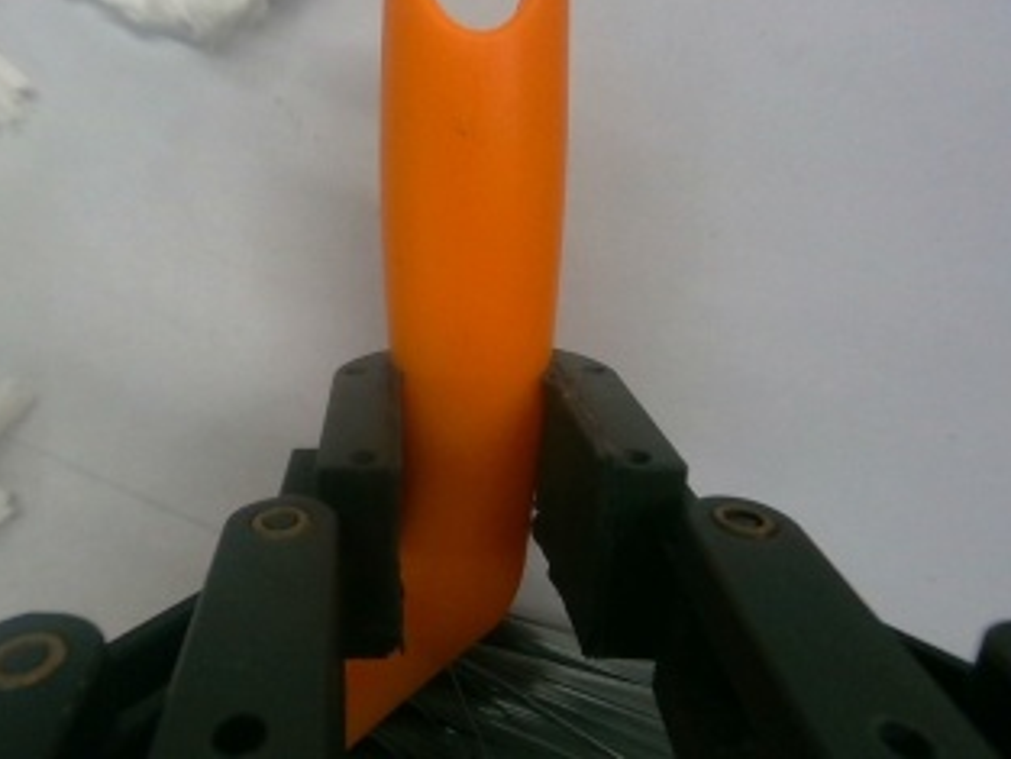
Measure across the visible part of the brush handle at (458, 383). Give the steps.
Real span ~ 8.9 cm
Opposite edges: (442, 665), (478, 33)
Apparent span = sqrt((478 - 442)**2 + (665 - 33)**2) = 633 px
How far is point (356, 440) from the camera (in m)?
0.08
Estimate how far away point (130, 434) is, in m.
0.14
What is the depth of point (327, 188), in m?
0.15
